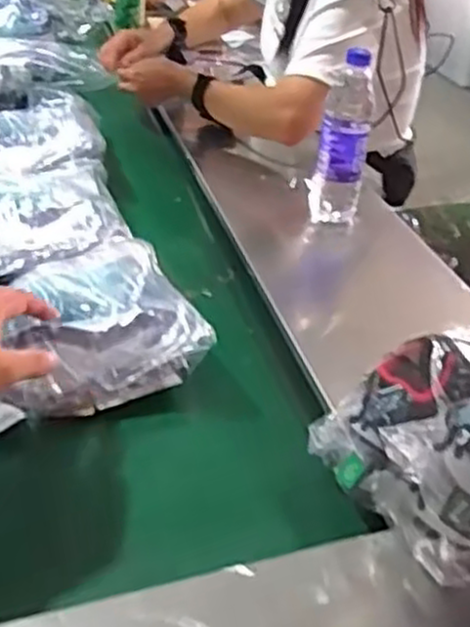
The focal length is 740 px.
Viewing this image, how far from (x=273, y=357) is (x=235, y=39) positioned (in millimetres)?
1312

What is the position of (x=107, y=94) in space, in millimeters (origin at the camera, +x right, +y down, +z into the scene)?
(-246, -426, 1410)

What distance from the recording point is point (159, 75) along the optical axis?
1183 millimetres

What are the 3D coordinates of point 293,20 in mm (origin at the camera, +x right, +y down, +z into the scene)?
(99, -498, 1203)

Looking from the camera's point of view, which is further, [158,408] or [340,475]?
[158,408]

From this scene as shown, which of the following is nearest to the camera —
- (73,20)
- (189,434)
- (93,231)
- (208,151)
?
(189,434)

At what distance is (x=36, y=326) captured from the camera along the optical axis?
2.268 ft

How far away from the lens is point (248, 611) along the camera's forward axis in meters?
0.531

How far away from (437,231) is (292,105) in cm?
36.9

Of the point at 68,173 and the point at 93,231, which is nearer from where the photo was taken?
the point at 93,231

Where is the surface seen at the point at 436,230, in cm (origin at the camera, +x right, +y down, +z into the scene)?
(35.3, -14.6, 127.9)

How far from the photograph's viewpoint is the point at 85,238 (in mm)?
827

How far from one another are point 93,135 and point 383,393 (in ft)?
1.960

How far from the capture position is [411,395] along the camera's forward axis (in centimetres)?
61.0

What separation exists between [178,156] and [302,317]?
1.127ft

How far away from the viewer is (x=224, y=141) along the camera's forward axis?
4.046 feet

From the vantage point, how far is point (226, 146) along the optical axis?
1235 mm

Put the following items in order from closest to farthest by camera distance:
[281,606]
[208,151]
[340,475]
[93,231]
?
1. [281,606]
2. [340,475]
3. [93,231]
4. [208,151]

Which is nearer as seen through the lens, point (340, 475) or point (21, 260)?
point (340, 475)

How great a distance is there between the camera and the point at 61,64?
1.295m

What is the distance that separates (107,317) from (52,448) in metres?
0.122

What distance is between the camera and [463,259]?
4.424 feet

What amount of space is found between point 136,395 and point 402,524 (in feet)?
0.861
